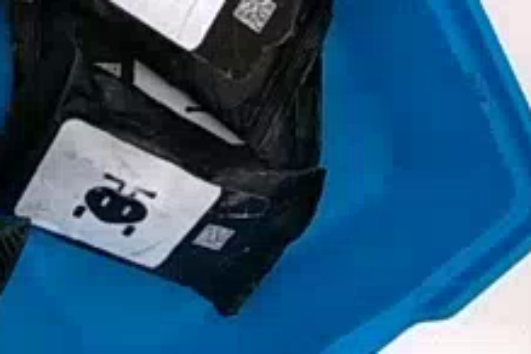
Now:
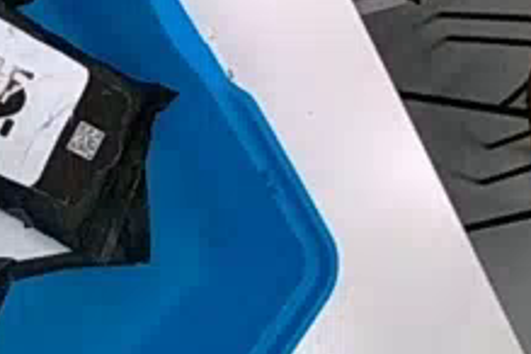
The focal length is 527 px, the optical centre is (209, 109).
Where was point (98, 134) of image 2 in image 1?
[269, 4]
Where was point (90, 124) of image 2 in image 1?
out of view
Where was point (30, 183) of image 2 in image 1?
[190, 46]
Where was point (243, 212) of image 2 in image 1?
[438, 124]
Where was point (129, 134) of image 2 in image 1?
[306, 11]
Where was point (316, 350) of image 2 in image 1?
[514, 315]
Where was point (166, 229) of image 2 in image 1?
[342, 135]
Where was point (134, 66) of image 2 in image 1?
out of view
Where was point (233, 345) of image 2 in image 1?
[404, 272]
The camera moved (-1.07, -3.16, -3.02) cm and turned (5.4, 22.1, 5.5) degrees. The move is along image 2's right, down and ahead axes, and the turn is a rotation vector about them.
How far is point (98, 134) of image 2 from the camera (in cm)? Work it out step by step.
In image 1: (269, 4)
Lens distortion: small
Without the rotation = (269, 4) rotated by (-5.4, -22.1, -5.5) degrees = (54, 57)
Disparity in y = 57 - 134 = -77 px
Pixels from centre = 57 - 109 = -52 px
Depth = (focal length × move down - pixels from centre × move ahead) / disparity = (527 × (-3.16) - (-52) × (-3.02)) / (-77) = (-1665.32 - 157.04) / (-77) = -1822.36 / (-77) = 23.7 cm
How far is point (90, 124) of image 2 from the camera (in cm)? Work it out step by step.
In image 1: out of view, so can't triangulate
Depth by eye ≈ 23.5 cm
